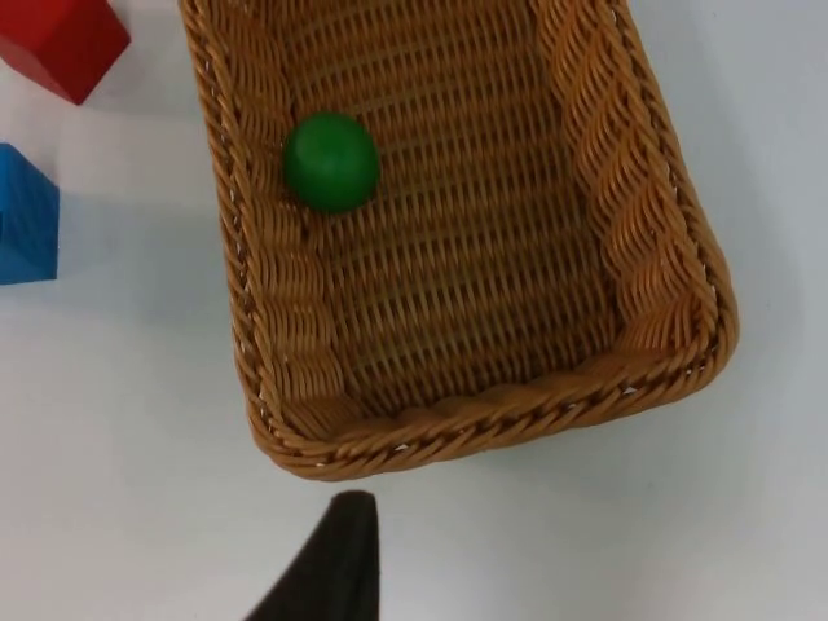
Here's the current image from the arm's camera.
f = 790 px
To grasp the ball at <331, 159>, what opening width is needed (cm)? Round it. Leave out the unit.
4

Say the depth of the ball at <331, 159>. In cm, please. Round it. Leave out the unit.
34

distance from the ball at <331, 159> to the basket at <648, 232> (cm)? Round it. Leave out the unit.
14

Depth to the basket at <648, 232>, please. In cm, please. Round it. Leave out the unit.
33

